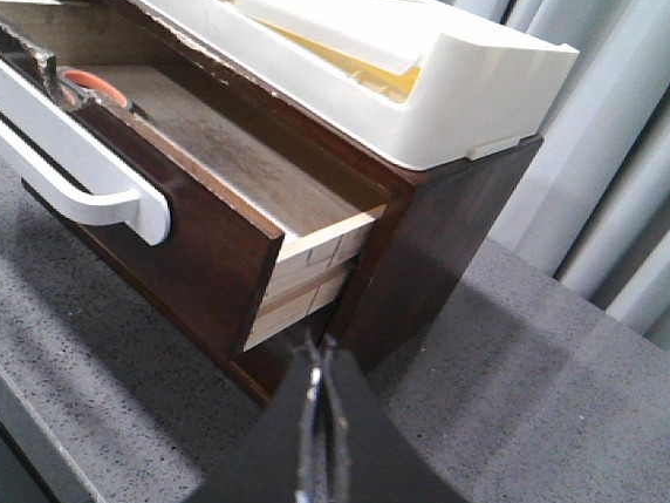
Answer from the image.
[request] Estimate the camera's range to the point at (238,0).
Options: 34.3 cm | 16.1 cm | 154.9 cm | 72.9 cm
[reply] 34.3 cm
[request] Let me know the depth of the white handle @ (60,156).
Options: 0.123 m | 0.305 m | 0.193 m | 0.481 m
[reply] 0.305 m
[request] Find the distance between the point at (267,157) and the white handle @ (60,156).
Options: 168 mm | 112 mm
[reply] 168 mm
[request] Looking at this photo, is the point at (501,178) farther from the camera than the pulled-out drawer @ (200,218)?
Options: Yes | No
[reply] Yes
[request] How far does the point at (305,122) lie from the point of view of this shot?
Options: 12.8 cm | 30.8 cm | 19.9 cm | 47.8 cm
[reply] 30.8 cm
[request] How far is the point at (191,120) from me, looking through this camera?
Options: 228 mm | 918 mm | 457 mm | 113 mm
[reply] 457 mm
